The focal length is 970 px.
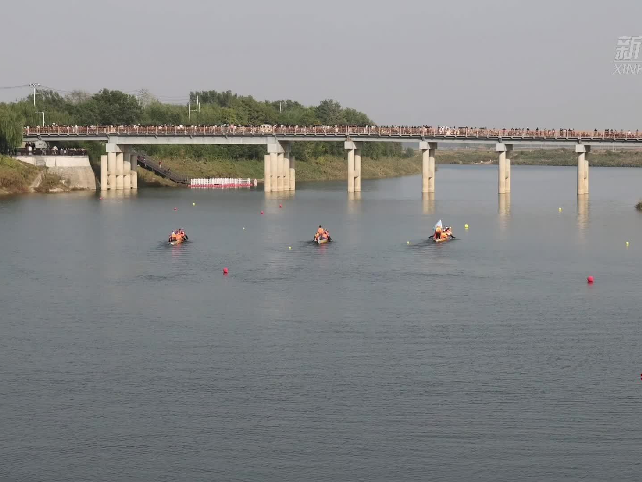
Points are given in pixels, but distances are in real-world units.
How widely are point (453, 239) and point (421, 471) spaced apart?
49.9 m

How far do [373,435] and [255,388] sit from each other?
5.70 m

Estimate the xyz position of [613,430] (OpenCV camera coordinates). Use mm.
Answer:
(8518, 5530, 28186)

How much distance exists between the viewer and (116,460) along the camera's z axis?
2660cm

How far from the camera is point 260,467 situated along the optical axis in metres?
26.0

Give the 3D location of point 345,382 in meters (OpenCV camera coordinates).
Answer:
(0.84, 4.81, 33.08)

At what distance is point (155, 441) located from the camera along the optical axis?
27.8 metres

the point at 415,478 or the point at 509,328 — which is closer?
the point at 415,478

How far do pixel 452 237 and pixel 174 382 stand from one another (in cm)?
4525

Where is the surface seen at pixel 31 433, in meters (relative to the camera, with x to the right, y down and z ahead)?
(-8.42, 5.60, 28.41)

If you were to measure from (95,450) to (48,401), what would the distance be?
15.6 feet

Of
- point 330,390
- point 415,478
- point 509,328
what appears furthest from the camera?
point 509,328

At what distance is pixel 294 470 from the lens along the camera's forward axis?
25841 mm

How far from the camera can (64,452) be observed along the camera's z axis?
27111 millimetres

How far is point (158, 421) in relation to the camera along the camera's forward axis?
29.4m

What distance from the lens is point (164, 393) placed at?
31972mm

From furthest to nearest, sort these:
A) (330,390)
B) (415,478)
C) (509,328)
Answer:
(509,328) → (330,390) → (415,478)

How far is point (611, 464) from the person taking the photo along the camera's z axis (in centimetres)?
2584

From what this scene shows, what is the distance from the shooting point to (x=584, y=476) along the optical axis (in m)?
25.2

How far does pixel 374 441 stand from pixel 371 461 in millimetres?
1394

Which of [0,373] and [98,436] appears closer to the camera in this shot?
[98,436]

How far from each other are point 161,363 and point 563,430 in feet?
49.1

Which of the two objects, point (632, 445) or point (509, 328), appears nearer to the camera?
point (632, 445)
